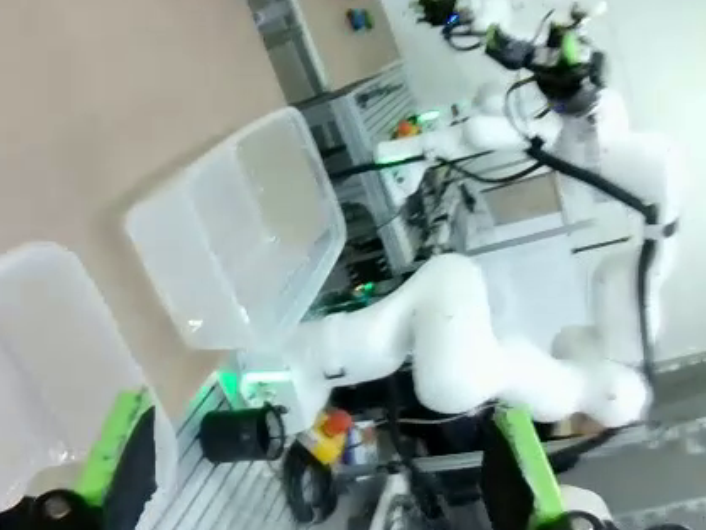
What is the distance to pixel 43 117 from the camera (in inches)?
20.07

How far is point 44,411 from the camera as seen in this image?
44.8 cm

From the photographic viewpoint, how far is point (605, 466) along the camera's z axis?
3248 millimetres

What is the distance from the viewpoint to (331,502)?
1109 mm

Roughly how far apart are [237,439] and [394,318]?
29.3 cm

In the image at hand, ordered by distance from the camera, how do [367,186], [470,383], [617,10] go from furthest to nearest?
[617,10], [367,186], [470,383]

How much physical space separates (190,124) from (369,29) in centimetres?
152.4

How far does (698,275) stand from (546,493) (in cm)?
363.5

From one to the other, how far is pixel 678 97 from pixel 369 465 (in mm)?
2634

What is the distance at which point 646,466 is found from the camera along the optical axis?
10.271ft

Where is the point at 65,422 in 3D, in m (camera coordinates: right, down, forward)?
(-0.240, 0.135, 0.465)

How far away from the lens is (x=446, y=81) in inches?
118.49

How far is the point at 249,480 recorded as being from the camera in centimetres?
93.3

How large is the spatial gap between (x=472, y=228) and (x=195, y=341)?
6.564 ft

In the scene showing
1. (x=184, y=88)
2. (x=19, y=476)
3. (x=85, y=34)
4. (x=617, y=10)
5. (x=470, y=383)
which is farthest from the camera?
(x=617, y=10)

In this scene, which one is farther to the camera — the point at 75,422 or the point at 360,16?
the point at 360,16

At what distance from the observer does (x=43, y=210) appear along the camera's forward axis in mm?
494

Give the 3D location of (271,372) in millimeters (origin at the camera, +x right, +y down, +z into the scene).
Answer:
(-125, 167, 935)

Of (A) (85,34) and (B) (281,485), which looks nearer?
(A) (85,34)

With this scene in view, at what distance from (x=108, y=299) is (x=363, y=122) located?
149.1 centimetres

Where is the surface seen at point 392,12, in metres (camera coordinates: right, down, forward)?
(0.220, -1.271, 2.922)

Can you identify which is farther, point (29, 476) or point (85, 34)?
point (85, 34)

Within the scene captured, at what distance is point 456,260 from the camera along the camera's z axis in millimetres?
953
